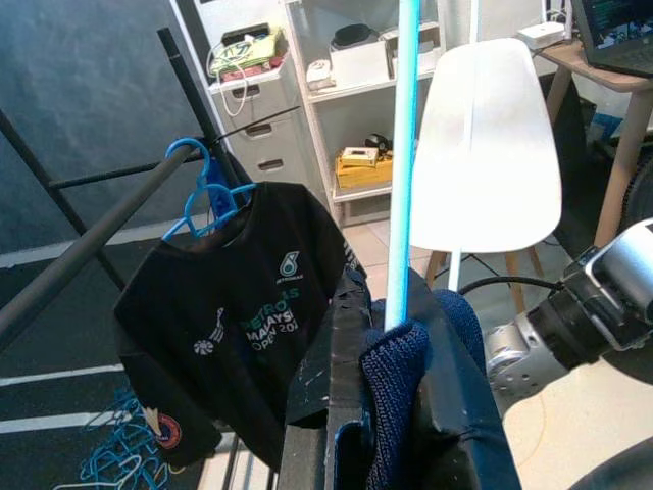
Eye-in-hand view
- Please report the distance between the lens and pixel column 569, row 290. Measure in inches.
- 14.2 in, roughly.
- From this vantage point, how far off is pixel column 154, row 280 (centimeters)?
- 57.9 cm.
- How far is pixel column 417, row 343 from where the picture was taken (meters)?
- Looks like 0.063 m.
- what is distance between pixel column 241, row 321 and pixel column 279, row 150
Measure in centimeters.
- Somewhere around 97.3 cm.
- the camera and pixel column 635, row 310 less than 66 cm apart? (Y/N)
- Y.
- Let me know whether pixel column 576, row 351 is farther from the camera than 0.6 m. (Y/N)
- N.
